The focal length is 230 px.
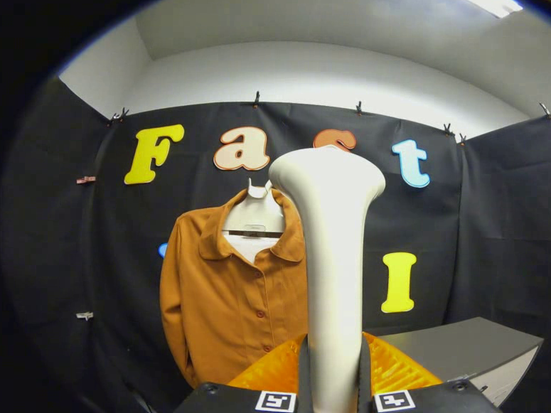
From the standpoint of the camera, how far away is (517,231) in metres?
0.578

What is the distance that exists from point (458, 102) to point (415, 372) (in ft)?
6.683

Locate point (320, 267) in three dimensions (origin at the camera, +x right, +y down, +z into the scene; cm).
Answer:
(2.2, 3.5, 11.2)

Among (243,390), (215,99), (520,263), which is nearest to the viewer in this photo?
(243,390)

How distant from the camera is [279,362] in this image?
0.089 m

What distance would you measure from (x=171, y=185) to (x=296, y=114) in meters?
0.651

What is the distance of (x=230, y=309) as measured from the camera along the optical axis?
17.26 inches

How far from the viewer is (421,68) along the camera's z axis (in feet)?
4.440

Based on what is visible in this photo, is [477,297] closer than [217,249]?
No

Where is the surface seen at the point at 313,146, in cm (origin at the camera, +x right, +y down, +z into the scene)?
(14.8, -30.0, 96.3)

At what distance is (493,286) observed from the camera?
62.7cm

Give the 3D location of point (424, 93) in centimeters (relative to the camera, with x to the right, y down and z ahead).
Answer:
(95.6, -98.3, 122.0)

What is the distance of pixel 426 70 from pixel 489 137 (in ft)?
3.545

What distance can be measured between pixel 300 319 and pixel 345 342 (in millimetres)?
379

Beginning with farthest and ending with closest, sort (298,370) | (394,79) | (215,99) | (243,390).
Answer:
1. (394,79)
2. (215,99)
3. (298,370)
4. (243,390)

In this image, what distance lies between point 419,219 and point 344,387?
1013mm

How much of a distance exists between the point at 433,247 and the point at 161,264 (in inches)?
46.32

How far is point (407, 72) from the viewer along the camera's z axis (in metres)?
1.299

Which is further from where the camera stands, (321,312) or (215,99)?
(215,99)

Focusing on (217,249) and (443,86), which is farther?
(443,86)

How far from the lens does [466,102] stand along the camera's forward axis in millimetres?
1244

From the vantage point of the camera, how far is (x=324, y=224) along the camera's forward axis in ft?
0.387

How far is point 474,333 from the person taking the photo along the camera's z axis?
1.219ft
